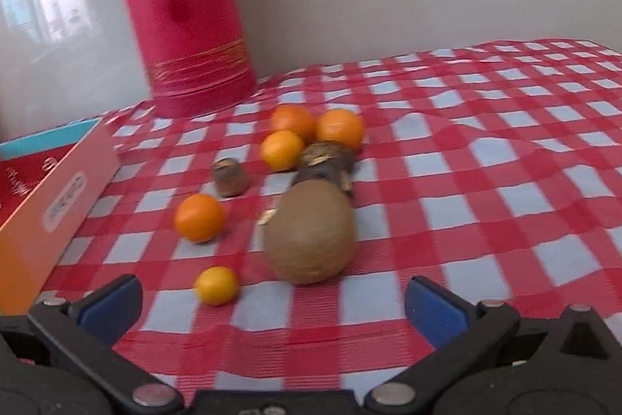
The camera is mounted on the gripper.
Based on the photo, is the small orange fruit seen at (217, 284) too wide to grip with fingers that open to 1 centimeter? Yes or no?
yes
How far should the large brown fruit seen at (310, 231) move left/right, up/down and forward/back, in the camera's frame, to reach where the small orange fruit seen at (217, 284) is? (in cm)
left 4.7 centimeters, down 2.9 centimeters, forward 0.8 centimeters
